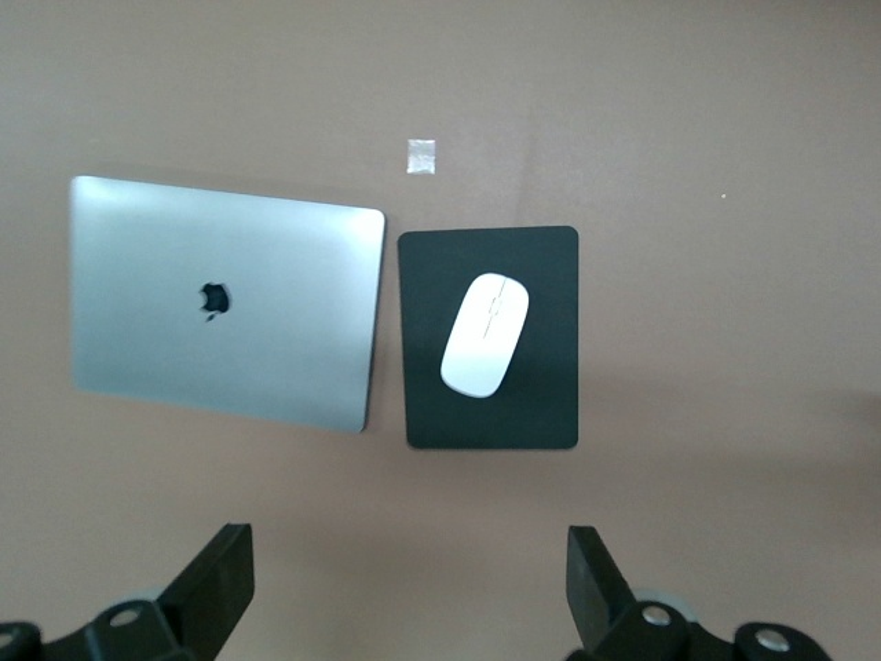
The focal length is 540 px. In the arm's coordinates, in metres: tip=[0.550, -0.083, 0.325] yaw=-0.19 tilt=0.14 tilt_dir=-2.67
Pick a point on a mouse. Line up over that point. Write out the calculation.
Mouse: pixel (485, 336)
Where the gripper would land: (474, 341)
Gap right in the image ≈ 0.009 m
Gap up in the image ≈ 0.004 m
Image right, in the arm's axes = (cos(yaw), sin(yaw)) = (cos(-0.19), sin(-0.19)) = (0.982, -0.189)
Image up, in the arm's axes = (-sin(yaw), cos(yaw)) = (0.189, 0.982)
Move = gap right * image right + gap up * image up = 0.009 * (0.982, -0.189) + 0.004 * (0.189, 0.982) = (0.010, 0.002) m
New position = tip + move = (0.550, -0.083) + (0.010, 0.002) = (0.560, -0.081) m
Distance to move = sqrt(0.010^2 + 0.002^2) = 0.010 m
Lined up already (within 0.02 m)? 0.010 < 0.02, so yes
